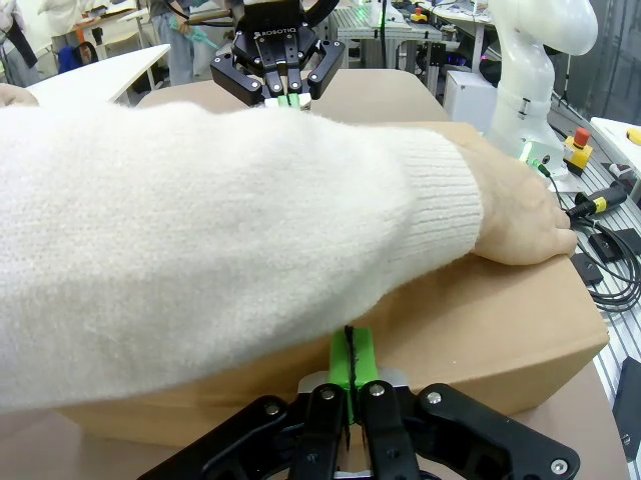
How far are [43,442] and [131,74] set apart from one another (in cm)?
101.9

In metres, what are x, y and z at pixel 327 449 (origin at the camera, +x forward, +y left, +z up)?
(0.076, -0.002, -0.048)

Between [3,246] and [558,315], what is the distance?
244 mm

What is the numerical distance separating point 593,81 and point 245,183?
372.4 centimetres

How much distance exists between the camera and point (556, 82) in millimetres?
2876

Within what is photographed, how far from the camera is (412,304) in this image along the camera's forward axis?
189 mm

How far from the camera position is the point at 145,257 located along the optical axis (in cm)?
8.3

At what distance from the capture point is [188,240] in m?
0.089

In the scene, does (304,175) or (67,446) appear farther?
(67,446)

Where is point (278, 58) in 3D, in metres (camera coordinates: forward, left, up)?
(0.287, 0.034, 0.162)

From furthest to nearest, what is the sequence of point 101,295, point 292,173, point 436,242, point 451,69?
point 451,69 → point 436,242 → point 292,173 → point 101,295

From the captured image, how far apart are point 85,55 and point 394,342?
3.931 meters

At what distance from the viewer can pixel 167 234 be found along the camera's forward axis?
0.087 m

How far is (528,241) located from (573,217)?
1.707 feet

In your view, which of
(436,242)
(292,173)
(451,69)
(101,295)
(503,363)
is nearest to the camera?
(101,295)

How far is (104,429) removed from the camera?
202mm

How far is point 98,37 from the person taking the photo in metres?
3.117

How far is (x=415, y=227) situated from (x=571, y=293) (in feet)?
0.457

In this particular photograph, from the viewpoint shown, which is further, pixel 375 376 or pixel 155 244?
pixel 375 376

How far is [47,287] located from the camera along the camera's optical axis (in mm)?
71

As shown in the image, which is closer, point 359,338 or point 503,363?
point 359,338

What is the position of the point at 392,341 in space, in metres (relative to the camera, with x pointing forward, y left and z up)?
(0.174, -0.037, -0.049)

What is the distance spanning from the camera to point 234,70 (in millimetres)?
286
